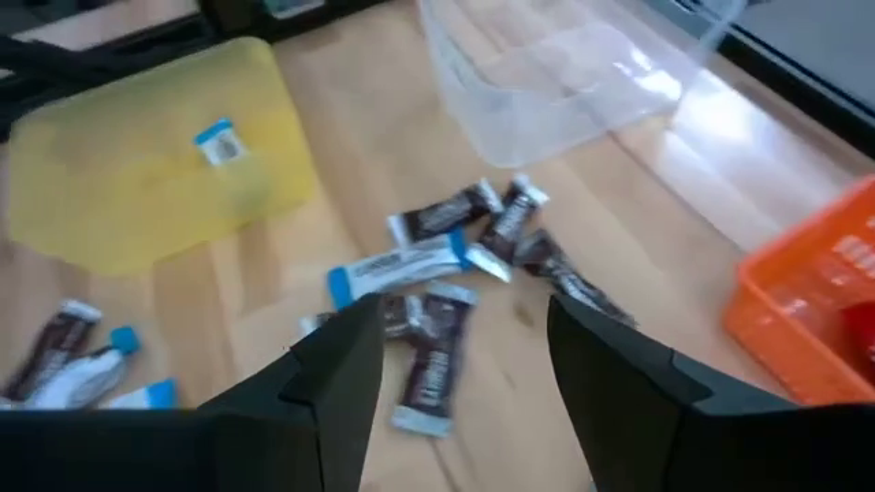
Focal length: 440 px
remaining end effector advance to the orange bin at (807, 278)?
About 6 inches.
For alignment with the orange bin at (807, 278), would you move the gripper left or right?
Right.
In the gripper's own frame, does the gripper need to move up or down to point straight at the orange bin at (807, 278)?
Down.
